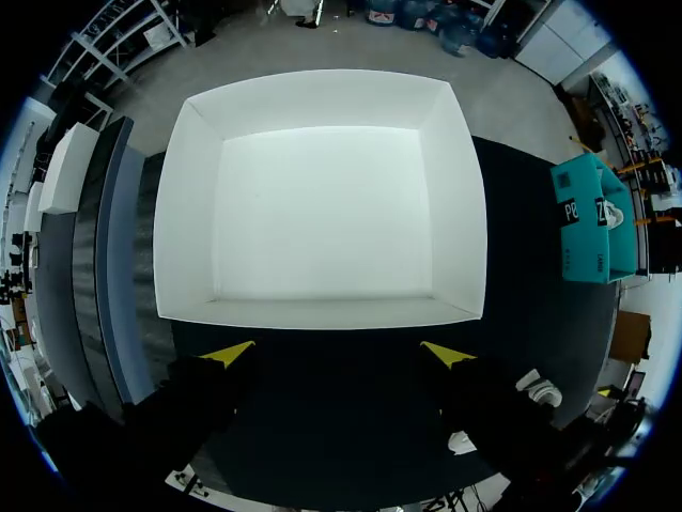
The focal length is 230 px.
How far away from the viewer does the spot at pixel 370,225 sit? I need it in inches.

The camera depth at the spot at pixel 370,225 is 13.7 in.

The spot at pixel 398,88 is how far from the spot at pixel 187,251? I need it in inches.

The straight-line distance between the spot at pixel 187,251 and the spot at pixel 398,88 is 15.0 in.

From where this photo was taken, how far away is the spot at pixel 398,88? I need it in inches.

The estimated depth of the spot at pixel 398,88 from the camera is 9.8 in.

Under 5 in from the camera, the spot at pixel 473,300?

No.

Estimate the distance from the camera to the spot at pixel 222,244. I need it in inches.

The spot at pixel 222,244 lies at roughly 13.6 in from the camera.

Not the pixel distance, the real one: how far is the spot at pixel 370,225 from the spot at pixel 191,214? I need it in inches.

The actual distance between the spot at pixel 370,225 and the spot at pixel 191,214 is close to 10.9 in.

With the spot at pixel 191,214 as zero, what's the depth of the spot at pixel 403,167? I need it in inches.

Behind the spot at pixel 191,214, at a greater camera distance, sits the spot at pixel 403,167, by 2.8 in.

